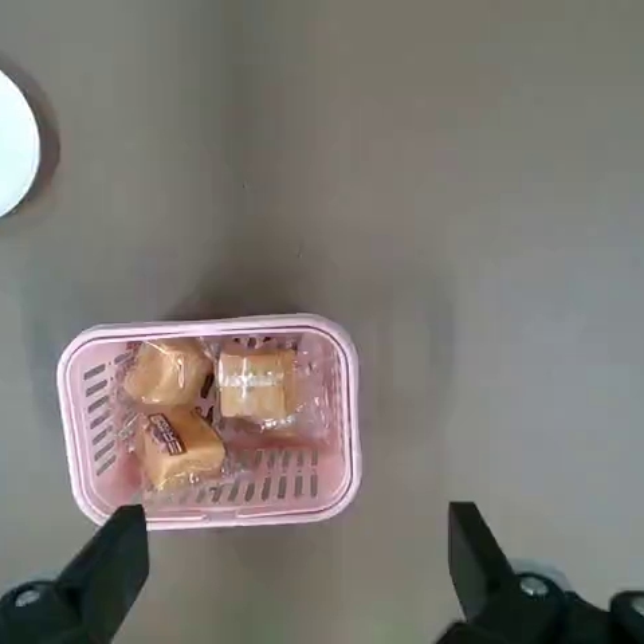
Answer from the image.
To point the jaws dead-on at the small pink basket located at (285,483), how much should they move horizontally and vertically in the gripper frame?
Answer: 4.2 cm to the left and 16.5 cm down.
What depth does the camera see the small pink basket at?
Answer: ~56.4 cm.
